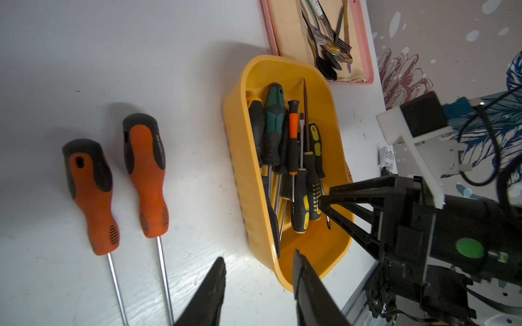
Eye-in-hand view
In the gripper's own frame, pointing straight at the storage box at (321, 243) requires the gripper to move down.
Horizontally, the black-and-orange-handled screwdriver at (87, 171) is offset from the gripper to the left.
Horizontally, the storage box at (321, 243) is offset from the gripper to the right.
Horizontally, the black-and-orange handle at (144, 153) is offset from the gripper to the left.
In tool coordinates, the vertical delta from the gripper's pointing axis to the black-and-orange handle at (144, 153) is 0.025 meters up.
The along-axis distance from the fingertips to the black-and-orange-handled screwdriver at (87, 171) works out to 0.051 meters.
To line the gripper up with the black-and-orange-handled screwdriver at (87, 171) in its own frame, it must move 0.022 meters up.
